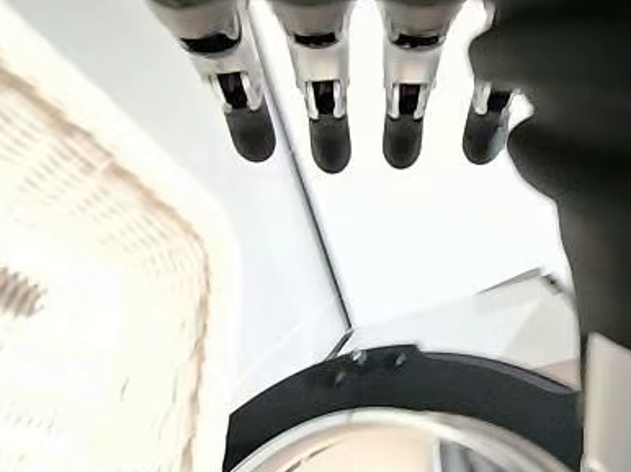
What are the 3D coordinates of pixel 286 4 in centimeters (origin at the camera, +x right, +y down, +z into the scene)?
(-0.5, -3.8, 9.2)

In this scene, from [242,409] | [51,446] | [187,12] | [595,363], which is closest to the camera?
[595,363]

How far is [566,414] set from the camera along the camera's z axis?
0.886 feet

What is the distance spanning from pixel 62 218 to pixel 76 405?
99mm

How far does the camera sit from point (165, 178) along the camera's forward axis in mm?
311

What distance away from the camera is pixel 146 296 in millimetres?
309

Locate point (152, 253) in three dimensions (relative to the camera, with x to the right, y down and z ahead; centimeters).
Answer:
(-9.8, 1.2, 31.5)

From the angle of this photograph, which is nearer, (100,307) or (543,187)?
(543,187)

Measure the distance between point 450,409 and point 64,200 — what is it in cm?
25.6

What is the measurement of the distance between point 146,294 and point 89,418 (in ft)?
0.254

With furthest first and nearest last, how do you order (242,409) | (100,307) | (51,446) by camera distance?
(242,409) > (100,307) > (51,446)

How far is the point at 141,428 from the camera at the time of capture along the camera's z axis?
266 millimetres

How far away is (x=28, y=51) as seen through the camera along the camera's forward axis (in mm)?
251

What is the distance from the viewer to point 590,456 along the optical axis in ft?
0.273

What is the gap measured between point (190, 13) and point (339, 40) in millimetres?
50

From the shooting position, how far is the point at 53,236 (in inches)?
10.83

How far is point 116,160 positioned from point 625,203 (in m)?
0.276

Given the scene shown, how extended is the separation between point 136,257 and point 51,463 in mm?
121

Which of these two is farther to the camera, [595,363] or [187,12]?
[187,12]

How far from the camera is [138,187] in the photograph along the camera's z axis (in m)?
0.305

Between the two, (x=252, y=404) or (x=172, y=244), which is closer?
(x=172, y=244)

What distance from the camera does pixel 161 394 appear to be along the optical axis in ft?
0.906

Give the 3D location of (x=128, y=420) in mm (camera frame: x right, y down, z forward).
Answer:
(-100, 99, 269)
